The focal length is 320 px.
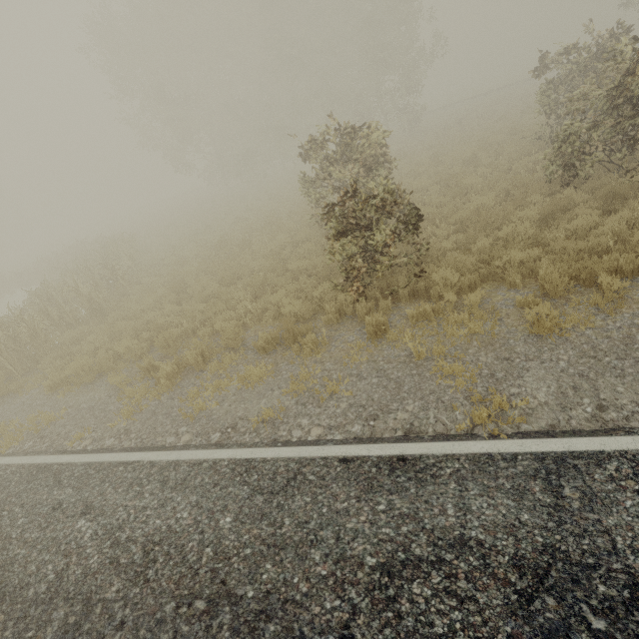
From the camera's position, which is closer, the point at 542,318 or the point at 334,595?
the point at 334,595

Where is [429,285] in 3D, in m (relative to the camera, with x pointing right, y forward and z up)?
(2.36, 6.83, 0.74)

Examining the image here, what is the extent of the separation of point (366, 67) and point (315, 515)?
31.1 metres

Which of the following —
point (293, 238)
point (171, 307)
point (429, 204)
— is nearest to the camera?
point (171, 307)

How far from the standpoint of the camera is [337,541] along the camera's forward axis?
125 inches

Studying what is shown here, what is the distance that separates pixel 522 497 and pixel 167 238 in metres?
24.3

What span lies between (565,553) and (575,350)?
2843 millimetres

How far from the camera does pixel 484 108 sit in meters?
27.1

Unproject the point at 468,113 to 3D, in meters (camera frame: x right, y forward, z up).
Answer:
(12.43, 26.61, 17.17)

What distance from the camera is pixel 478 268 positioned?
7215 mm

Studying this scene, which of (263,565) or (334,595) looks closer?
(334,595)

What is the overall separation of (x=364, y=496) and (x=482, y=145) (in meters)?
18.0

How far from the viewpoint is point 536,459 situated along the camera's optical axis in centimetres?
328

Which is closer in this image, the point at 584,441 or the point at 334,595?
the point at 334,595

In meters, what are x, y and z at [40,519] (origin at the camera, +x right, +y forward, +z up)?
(-4.01, 4.59, -2.88)

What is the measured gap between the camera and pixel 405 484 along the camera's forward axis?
3.46m

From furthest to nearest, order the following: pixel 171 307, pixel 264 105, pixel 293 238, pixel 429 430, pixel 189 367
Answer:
pixel 264 105 → pixel 293 238 → pixel 171 307 → pixel 189 367 → pixel 429 430

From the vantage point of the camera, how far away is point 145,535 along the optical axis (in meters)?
3.87

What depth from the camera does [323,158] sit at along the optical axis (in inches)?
387

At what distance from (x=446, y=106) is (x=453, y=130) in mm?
20079
